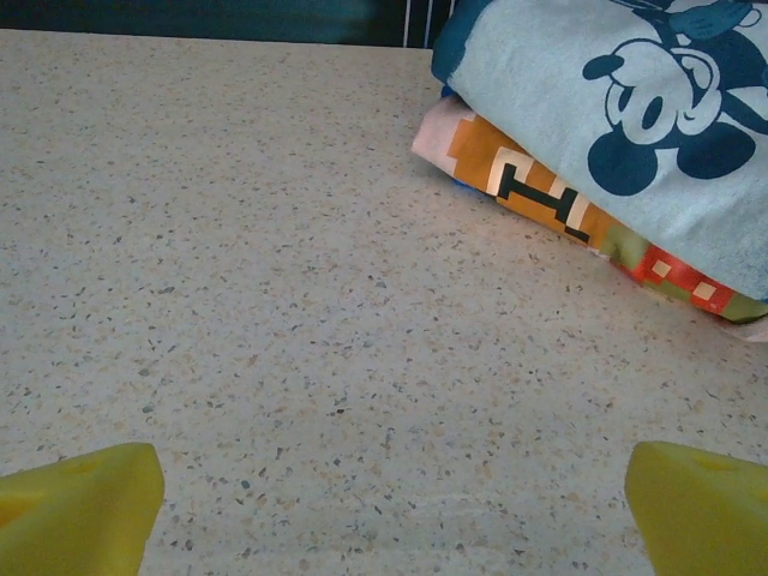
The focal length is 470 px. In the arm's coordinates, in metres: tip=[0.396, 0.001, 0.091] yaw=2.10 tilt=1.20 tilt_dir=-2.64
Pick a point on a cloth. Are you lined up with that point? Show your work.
Cloth: at (457, 141)
Spot straight below the gripper: (373, 564)
Error right in the image ≈ 0.040 m
Error up in the image ≈ 0.200 m
Image right, in the arm's axes = (cos(yaw), sin(yaw)) = (cos(2.10), sin(2.10)) = (-0.505, 0.863)
Image up, in the arm's axes = (-sin(yaw), cos(yaw)) = (-0.863, -0.505)
Move = error right · image right + error up · image up = 0.040 · (-0.505, 0.863) + 0.200 · (-0.863, -0.505) = (-0.193, -0.066) m
Target = tip + move = (0.396, 0.001) + (-0.193, -0.066) = (0.203, -0.065) m
Distance to move = √((-0.193)² + (-0.066)²) = 0.204 m
Lined up (within 0.02 m)? 0.204 ≥ 0.02, so no
